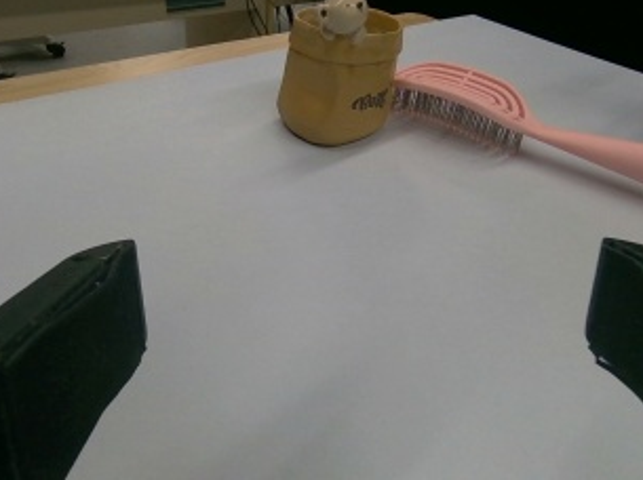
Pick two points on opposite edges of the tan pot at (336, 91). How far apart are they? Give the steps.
True span ≈ 7.4 cm
Edges: (286, 65), (391, 85)
Apparent span = sqrt((391 - 286)^2 + (85 - 65)^2) = 107 px
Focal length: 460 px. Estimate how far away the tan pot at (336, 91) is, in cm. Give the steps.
Distance from the camera = focal length * true span / apparent span = 460 * 7.4 / 107 = 31.8 cm
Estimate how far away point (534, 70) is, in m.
0.50
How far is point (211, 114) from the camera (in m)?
0.35
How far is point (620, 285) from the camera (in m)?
0.08
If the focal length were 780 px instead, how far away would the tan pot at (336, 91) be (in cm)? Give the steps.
Distance from the camera = focal length * true span / apparent span = 780 * 7.4 / 107 = 53.9 cm
